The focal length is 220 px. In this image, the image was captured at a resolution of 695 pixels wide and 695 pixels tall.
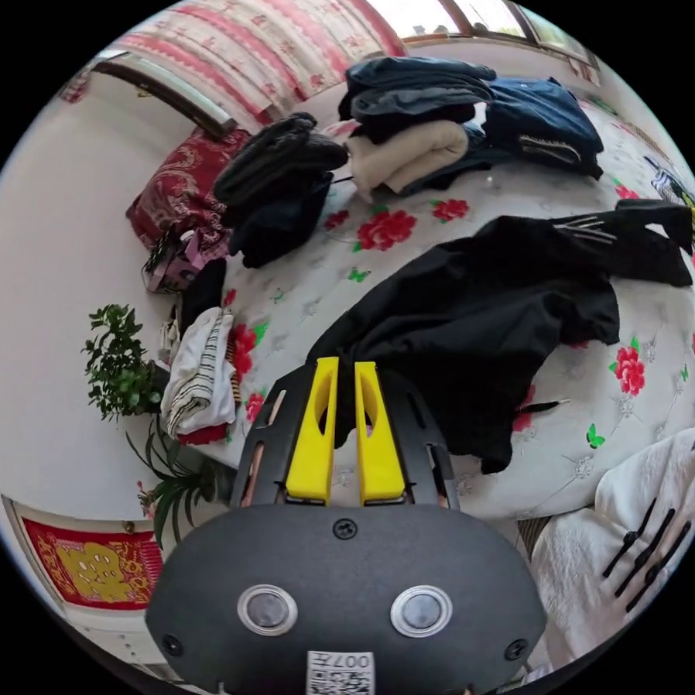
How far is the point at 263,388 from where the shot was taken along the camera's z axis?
1.657 ft

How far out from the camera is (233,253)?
60.7 cm

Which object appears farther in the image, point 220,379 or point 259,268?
point 259,268

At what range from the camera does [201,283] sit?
2.557ft

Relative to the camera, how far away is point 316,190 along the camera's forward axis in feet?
1.945

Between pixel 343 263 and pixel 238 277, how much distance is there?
0.478 m

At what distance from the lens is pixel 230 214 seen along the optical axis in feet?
1.528

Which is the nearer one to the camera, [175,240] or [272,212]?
[272,212]

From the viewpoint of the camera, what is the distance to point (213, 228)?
87.6cm

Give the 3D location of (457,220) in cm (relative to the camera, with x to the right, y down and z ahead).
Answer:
(23.4, -27.3, 38.9)

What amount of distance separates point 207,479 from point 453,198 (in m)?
1.554

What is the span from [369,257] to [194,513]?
1.521 meters

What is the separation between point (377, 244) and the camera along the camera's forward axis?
47.2 centimetres

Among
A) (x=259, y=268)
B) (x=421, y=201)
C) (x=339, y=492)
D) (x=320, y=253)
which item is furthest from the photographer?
(x=259, y=268)

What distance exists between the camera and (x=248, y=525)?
0.138ft

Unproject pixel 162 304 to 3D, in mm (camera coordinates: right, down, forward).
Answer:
(-1076, -265, 992)

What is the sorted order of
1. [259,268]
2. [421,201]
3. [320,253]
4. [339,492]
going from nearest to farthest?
[339,492], [421,201], [320,253], [259,268]

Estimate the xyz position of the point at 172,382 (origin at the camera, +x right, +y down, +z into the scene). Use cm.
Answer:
(-43.7, 8.2, 43.7)

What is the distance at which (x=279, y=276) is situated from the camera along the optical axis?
2.017 feet

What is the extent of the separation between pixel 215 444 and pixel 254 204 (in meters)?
0.674

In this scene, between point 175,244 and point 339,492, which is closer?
point 339,492

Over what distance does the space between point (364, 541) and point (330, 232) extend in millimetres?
648

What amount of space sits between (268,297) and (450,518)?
64.8 centimetres
